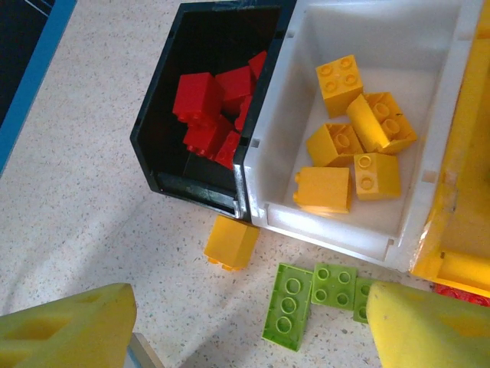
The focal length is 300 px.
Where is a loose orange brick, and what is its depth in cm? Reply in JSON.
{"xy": [231, 244], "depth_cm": 25.8}
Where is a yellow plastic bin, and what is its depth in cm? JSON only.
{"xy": [459, 153], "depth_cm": 16.2}
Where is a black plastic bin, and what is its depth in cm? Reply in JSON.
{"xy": [154, 138], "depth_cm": 28.4}
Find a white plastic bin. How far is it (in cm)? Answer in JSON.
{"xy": [321, 224], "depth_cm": 21.9}
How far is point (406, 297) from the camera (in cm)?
7.8
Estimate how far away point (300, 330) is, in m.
0.237
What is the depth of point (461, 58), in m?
0.173
